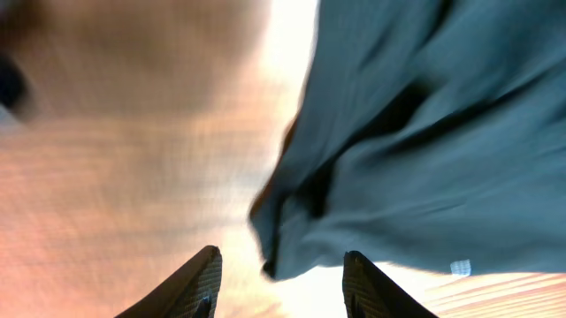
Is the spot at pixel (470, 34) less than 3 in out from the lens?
no

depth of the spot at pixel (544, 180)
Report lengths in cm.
18.7 cm

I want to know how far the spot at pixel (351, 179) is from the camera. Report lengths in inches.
6.7 in

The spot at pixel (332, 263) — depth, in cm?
20.5 cm

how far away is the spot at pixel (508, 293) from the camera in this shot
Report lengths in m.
0.251 m

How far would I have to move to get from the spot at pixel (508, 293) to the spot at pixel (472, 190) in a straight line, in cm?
14.0 cm

